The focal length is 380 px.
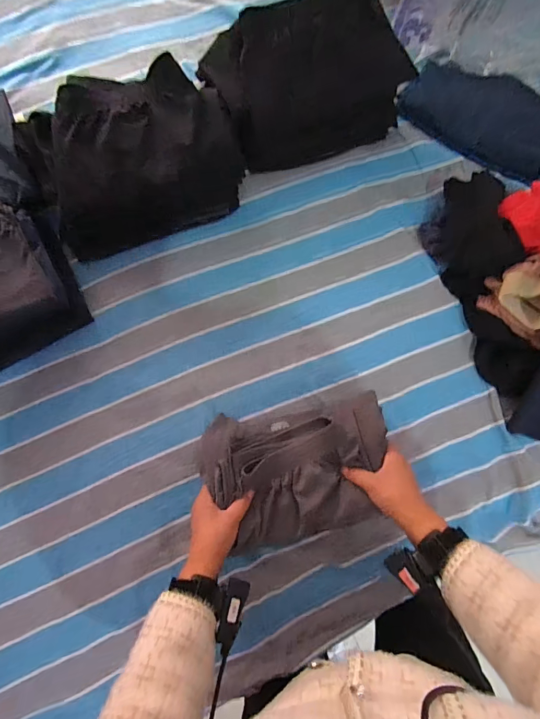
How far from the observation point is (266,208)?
26.21 inches

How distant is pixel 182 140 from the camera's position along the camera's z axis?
58.4 cm

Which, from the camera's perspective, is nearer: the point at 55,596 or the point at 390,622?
the point at 55,596

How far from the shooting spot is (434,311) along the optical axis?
663mm

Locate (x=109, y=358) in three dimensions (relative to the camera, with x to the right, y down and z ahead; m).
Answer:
(-0.273, -0.001, 0.637)

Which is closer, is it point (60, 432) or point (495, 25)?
point (60, 432)

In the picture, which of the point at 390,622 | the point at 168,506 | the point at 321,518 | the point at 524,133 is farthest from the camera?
the point at 390,622

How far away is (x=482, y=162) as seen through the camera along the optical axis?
27.60 inches

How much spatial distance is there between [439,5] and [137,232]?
70.7cm

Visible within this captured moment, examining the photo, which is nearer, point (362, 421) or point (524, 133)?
point (362, 421)

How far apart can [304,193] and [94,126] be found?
0.349 meters

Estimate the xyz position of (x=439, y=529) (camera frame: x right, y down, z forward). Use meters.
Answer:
(0.205, 0.205, 0.452)

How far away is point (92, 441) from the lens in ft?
2.110

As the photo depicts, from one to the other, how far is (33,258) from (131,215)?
16.4 centimetres

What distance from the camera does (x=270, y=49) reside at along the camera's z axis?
0.583 metres

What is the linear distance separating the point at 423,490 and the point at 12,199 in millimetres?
811

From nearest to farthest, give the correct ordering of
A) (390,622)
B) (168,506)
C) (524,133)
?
(168,506) < (524,133) < (390,622)

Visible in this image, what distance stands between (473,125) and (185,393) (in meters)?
0.732

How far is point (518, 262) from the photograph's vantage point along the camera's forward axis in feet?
1.921

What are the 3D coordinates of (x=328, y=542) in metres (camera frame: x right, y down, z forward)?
(0.094, 0.295, 0.604)

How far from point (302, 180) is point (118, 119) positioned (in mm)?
312

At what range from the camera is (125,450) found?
0.636m

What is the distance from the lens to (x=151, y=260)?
0.656 metres
